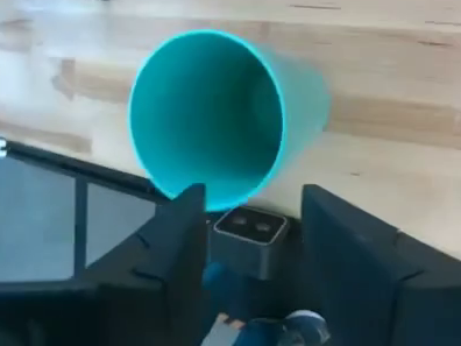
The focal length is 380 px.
Question: How far the fingers are from the green cup @ (231, 101)?
Answer: roughly 145 mm

